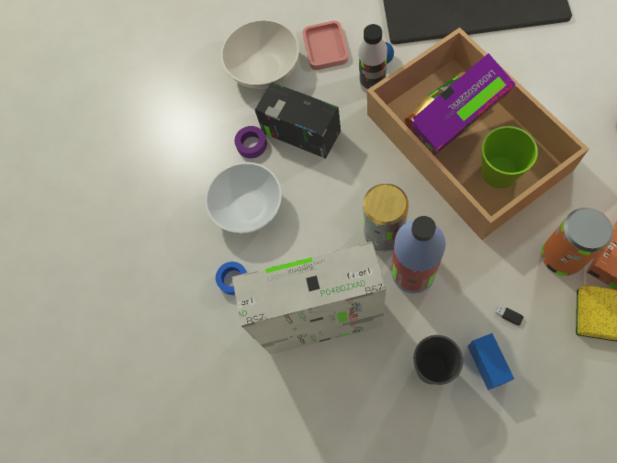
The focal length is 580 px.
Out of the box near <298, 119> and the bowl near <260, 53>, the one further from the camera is the bowl.
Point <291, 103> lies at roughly 96 centimetres from the camera.
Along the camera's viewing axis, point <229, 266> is 93 centimetres out.
